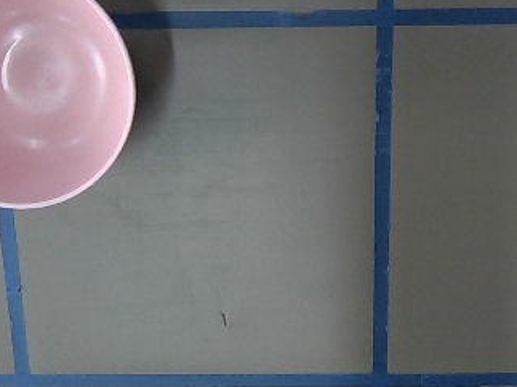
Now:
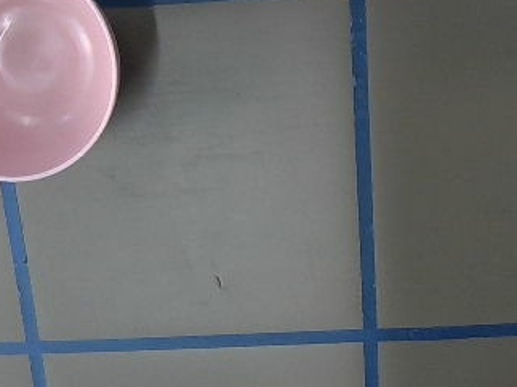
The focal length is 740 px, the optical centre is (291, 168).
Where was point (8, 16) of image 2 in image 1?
[18, 33]
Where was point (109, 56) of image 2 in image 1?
[125, 80]
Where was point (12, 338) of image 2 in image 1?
[0, 369]
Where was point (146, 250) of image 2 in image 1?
[149, 283]
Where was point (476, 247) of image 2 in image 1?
[493, 293]
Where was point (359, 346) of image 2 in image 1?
out of view
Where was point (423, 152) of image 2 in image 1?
[444, 194]
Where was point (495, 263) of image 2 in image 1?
[512, 310]
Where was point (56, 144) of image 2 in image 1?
[63, 170]
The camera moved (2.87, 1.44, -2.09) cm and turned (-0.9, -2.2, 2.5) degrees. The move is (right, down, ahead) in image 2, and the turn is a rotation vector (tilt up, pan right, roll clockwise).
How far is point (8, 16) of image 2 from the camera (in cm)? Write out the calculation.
Same point in image 1: (18, 33)
Lens distortion: small
With the camera's turn undone = (18, 33) rotated by (0.9, 2.2, -2.5) degrees = (43, 34)
Shift in x = 43 − 8 = 35 px
Pixels from centre = 43 − 291 = -248 px
Depth = (focal length × move right − pixels from centre × move ahead) / shift = (740 × 2.87 − (-248) × (-2.09)) / 35 = (2123.8 − 518.32) / 35 = 1605.48 / 35 = 45.9 cm
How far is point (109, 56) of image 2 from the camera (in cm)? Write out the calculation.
Same point in image 1: (125, 80)
Lens distortion: small
With the camera's turn undone = (125, 80) rotated by (0.9, 2.2, -2.5) degrees = (150, 76)
Shift in x = 150 − 109 = 41 px
Pixels from centre = 150 − 291 = -141 px
Depth = (focal length × move right − pixels from centre × move ahead) / shift = (740 × 2.87 − (-141) × (-2.09)) / 41 = (2123.8 − 294.69) / 41 = 1829.11 / 41 = 44.6 cm
